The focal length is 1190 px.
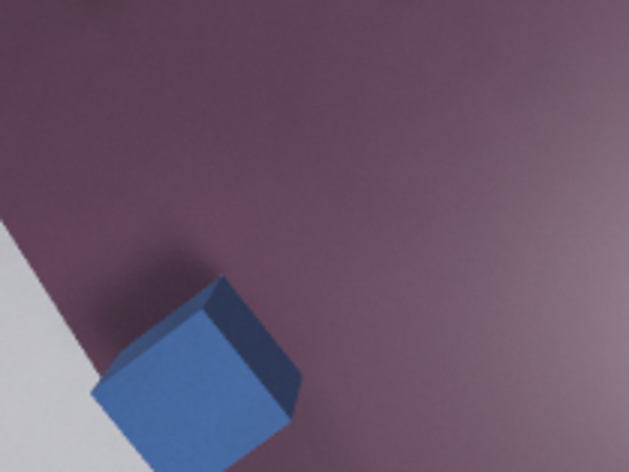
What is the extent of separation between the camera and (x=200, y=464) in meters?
0.20

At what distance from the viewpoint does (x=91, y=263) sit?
220mm

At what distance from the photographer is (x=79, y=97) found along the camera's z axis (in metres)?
0.21

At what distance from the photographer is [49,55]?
21.3 cm

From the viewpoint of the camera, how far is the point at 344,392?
8.73 inches

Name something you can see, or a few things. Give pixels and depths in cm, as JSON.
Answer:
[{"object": "cube", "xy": [200, 389], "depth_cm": 19.8}]

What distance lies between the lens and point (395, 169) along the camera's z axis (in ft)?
0.70

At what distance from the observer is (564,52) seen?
20.6cm

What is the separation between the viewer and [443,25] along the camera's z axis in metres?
0.21
